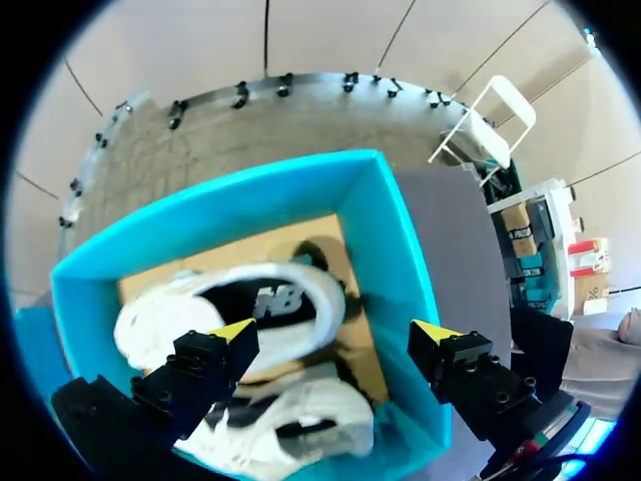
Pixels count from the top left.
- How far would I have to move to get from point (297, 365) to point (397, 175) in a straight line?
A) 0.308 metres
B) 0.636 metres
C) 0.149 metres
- A
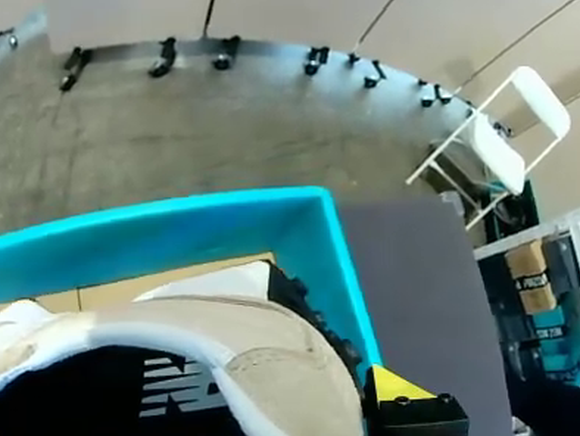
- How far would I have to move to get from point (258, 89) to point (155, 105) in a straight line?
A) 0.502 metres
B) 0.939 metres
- A
